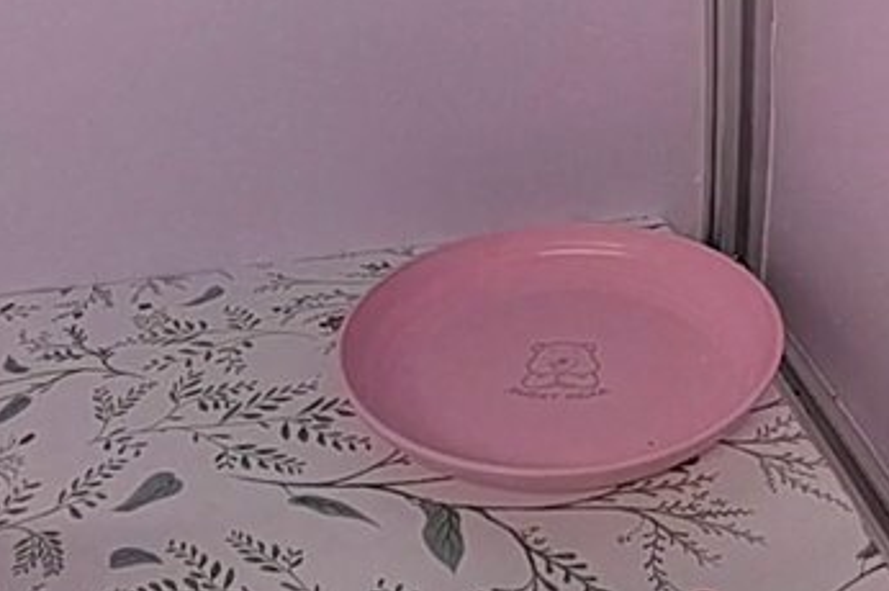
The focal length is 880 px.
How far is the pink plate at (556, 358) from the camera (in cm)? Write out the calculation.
Physical span ≈ 18.8 cm
Edges: (343, 358), (779, 358)
Apparent span = 779 - 343 = 436 px
Distance from the camera = focal length × physical span / apparent span = 880 × 18.8 / 436 = 37.9 cm
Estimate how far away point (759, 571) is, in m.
0.282
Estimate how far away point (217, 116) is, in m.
0.475
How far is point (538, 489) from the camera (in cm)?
31.1
